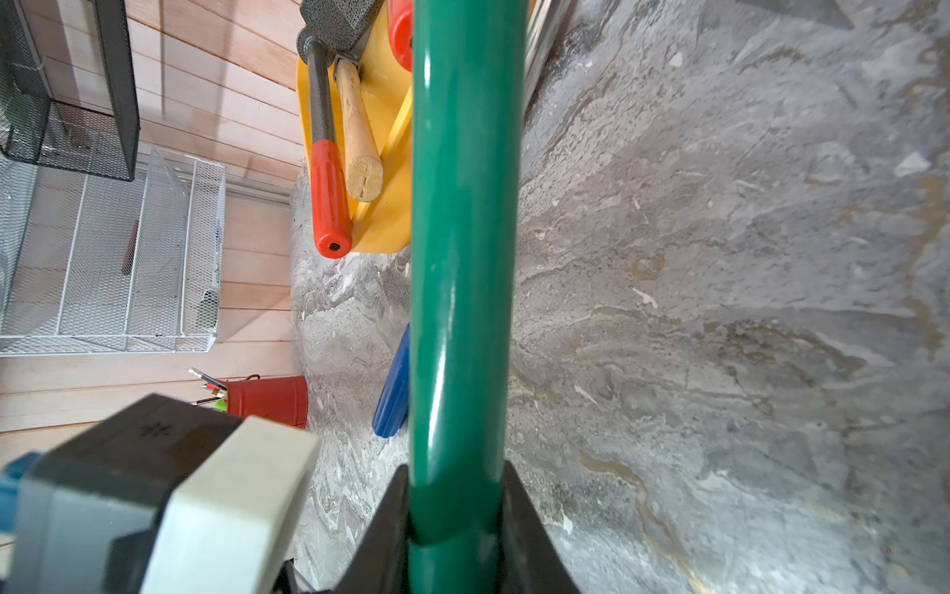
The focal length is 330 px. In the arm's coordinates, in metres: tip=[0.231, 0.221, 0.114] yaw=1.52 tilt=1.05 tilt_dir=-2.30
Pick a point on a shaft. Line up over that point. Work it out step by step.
Shaft: at (463, 258)
Where the gripper would land: (458, 482)
Gap right in the picture ≈ 0.032 m
Gap up in the picture ≈ 0.053 m
Picture right, in the arm's axes = (cos(yaw), sin(yaw)) = (cos(1.52), sin(1.52)) = (0.051, 0.999)
Picture up, in the arm's axes = (-sin(yaw), cos(yaw)) = (-0.999, 0.051)
Move = gap right × picture right + gap up × picture up = 0.032 × (0.051, 0.999) + 0.053 × (-0.999, 0.051) = (-0.051, 0.035) m
Goal = tip + move = (0.231, 0.221) + (-0.051, 0.035) = (0.180, 0.256) m
Length of the move = √((-0.051)² + 0.035²) = 0.062 m
Lined up before moving (within 0.02 m)? 0.062 ≥ 0.02, so no
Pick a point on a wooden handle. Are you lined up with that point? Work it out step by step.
Wooden handle: at (360, 134)
Where the gripper would land: (458, 482)
Gap right in the picture ≈ -0.124 m
Gap up in the picture ≈ 0.160 m
Picture right, in the arm's axes = (cos(yaw), sin(yaw)) = (cos(1.52), sin(1.52)) = (0.051, 0.999)
Picture up, in the arm's axes = (-sin(yaw), cos(yaw)) = (-0.999, 0.051)
Move = gap right × picture right + gap up × picture up = -0.124 × (0.051, 0.999) + 0.160 × (-0.999, 0.051) = (-0.166, -0.116) m
Goal = tip + move = (0.231, 0.221) + (-0.166, -0.116) = (0.065, 0.105) m
Length of the move = √((-0.166)² + (-0.116)²) = 0.203 m
Lined up (within 0.02 m)? 0.203 ≥ 0.02, so no
